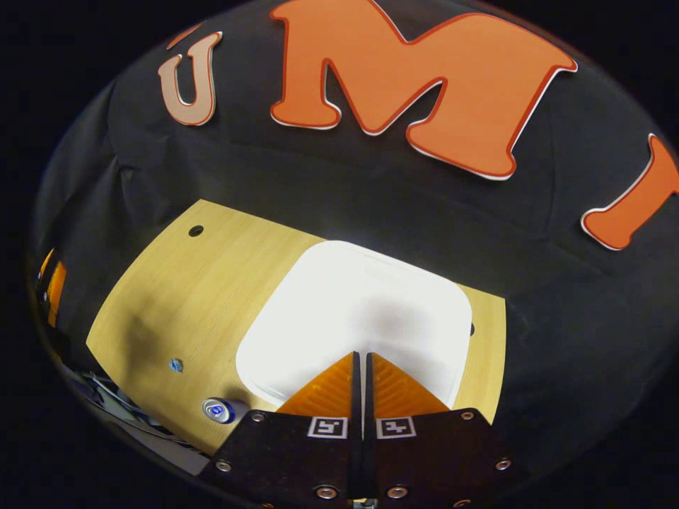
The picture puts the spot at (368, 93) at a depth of 203 millimeters.
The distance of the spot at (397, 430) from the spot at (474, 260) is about 463 millimeters.
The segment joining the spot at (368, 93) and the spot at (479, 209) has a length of 257 millimeters.
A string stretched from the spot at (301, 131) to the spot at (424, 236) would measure 319 millimeters.
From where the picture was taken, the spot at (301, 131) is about 302 millimeters away.
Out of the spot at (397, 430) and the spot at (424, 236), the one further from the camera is the spot at (424, 236).
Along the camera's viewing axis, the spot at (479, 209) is 309 millimeters out.
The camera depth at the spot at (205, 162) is 476 millimeters.
